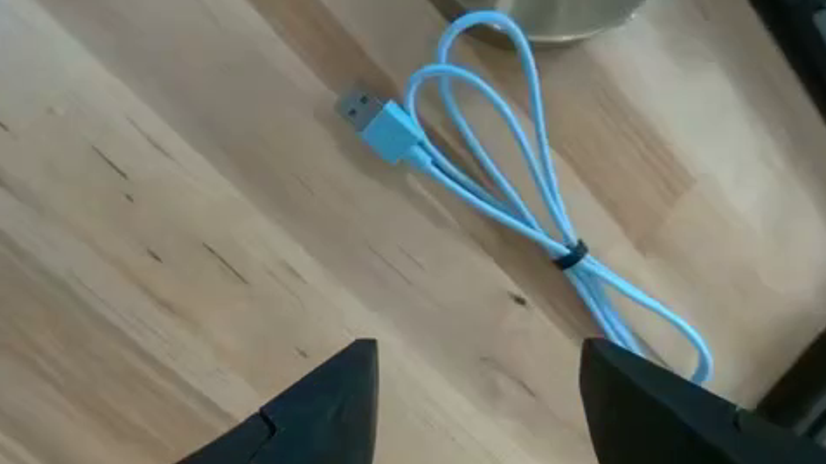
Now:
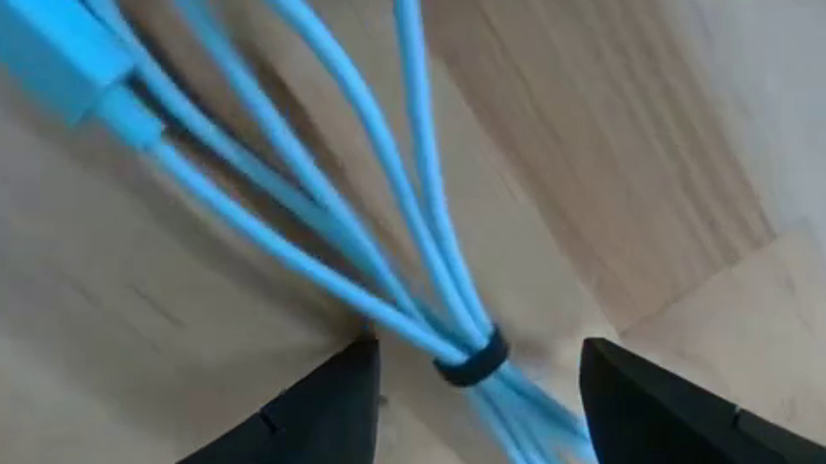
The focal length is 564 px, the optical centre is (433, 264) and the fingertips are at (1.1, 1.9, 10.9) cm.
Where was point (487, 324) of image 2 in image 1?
[577, 236]
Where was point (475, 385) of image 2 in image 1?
[570, 267]
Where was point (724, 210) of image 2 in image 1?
[667, 170]
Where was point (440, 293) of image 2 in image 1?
[554, 220]
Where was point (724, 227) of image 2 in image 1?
[670, 179]
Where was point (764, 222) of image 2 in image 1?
[688, 174]
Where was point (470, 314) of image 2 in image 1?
[568, 230]
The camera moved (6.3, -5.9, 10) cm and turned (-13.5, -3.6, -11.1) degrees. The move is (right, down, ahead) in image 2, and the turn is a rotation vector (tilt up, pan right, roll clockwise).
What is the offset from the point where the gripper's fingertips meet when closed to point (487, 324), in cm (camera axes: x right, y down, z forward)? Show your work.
Same point in image 1: (577, 236)
Lens distortion: small
Without the rotation = (577, 236) rotated by (13.5, 3.6, 11.1) degrees = (637, 132)
Parallax in y = 132 - 324 = -192 px
Pixels from centre = 132 - 264 = -132 px
Depth = (focal length × move down - pixels from centre × move ahead) / parallax = (564 × (-5.9) - (-132) × 10) / (-192) = (-3327.6 - (-1320)) / (-192) = -2007.6 / (-192) = 10.5 cm
Right of the camera = (x - centre x) × depth / focal length = (487 - 433) × 10.5 / 564 = 1.0 cm
Down from the camera = (y - centre y) × depth / focal length = (324 - 264) × 10.5 / 564 = 1.1 cm
Offset = (right, down, depth) - fingertips = (1.0, 1.1, 10.5) - (1.1, 1.9, 10.9) = (-0.1, -0.8, -0.4) cm
Is that point where the fingertips would close? yes
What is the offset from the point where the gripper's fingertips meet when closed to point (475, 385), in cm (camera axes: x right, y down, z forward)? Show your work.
Same point in image 1: (570, 267)
Lens distortion: small
Without the rotation = (570, 267) rotated by (13.5, 3.6, 11.1) degrees = (621, 163)
Parallax in y = 163 - 385 = -222 px
Pixels from centre = 163 - 264 = -101 px
Depth = (focal length × move down - pixels from centre × move ahead) / parallax = (564 × (-5.9) - (-101) × 10) / (-222) = (-3327.6 - (-1010)) / (-222) = -2317.6 / (-222) = 10.4 cm
Right of the camera = (x - centre x) × depth / focal length = (475 - 433) × 10.4 / 564 = 0.8 cm
Down from the camera = (y - centre y) × depth / focal length = (385 - 264) × 10.4 / 564 = 2.2 cm
Offset = (right, down, depth) - fingertips = (0.8, 2.2, 10.4) - (1.1, 1.9, 10.9) = (-0.3, 0.3, -0.5) cm
Is that point where the fingertips would close? yes
